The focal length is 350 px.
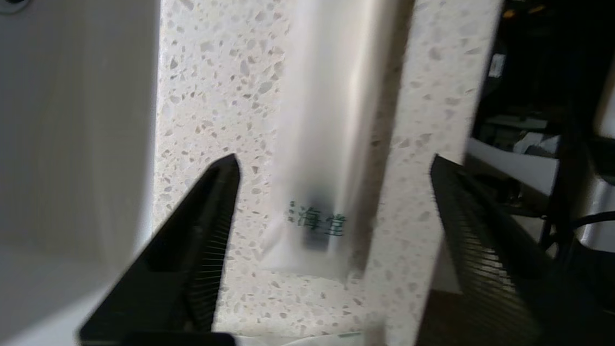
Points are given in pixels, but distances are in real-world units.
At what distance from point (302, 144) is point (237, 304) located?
0.082 metres

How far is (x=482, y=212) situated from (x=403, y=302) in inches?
3.13

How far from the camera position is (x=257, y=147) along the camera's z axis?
0.478 ft

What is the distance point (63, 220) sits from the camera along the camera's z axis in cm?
30.5

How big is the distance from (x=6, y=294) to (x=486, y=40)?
0.359m

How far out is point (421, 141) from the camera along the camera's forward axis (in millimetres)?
137

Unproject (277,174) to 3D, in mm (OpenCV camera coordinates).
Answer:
(-12, 1, 144)

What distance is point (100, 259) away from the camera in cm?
30.8

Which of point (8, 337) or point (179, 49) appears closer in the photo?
point (179, 49)

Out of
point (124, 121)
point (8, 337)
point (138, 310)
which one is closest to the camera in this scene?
point (138, 310)

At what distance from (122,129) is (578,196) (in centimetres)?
36.1

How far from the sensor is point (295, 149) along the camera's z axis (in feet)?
0.461

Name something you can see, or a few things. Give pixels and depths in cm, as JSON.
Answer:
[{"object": "packet", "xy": [328, 121], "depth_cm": 13.6}]

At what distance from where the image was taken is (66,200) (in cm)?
30.2

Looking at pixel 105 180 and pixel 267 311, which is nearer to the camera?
pixel 267 311

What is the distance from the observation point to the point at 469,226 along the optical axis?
0.282 feet

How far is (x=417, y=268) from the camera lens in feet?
0.488

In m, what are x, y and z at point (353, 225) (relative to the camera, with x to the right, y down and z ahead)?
(0.018, 0.021, 0.138)
